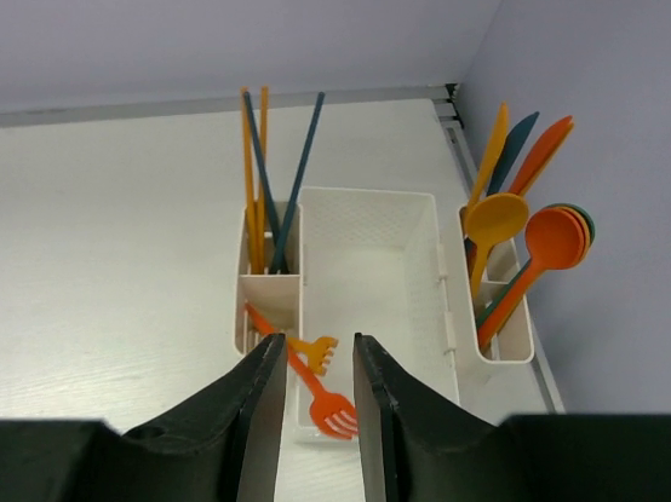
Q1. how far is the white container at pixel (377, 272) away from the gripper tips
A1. 34.3 centimetres.

